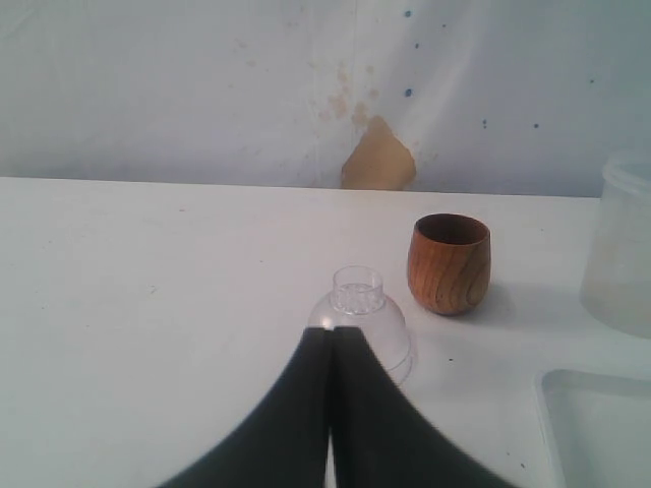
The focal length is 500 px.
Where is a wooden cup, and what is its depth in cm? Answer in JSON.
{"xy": [449, 268], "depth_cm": 43.7}
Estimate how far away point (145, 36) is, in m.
0.742
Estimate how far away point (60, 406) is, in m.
0.372
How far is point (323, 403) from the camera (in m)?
0.086
